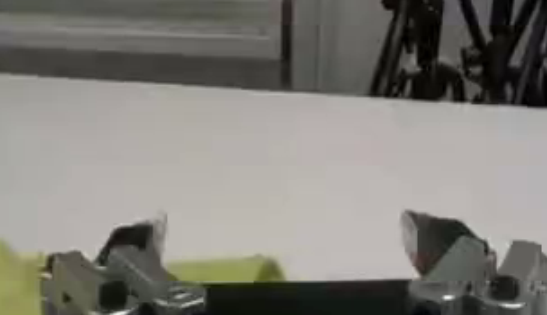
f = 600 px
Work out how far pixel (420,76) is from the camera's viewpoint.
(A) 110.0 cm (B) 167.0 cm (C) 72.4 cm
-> (A) 110.0 cm
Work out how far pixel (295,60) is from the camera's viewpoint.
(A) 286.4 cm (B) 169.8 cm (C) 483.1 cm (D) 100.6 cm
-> (D) 100.6 cm
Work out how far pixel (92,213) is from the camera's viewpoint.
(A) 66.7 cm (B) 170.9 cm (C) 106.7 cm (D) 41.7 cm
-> (D) 41.7 cm
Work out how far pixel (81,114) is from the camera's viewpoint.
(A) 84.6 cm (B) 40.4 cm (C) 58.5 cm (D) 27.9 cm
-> (C) 58.5 cm
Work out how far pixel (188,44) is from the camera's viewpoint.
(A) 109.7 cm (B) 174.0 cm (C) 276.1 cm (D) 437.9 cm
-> (A) 109.7 cm
